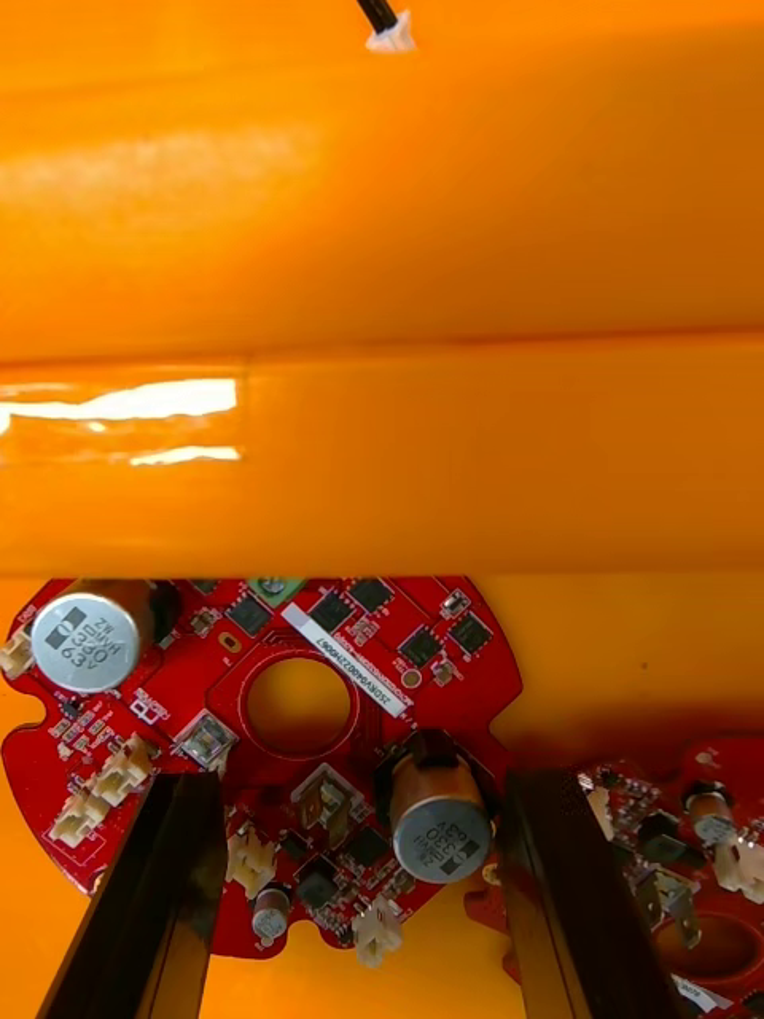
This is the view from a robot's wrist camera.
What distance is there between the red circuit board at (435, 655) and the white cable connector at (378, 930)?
5.2cm

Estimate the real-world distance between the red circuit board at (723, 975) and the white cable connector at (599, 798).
5.5cm

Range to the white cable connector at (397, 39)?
8.2cm

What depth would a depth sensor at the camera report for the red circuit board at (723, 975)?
12.2cm

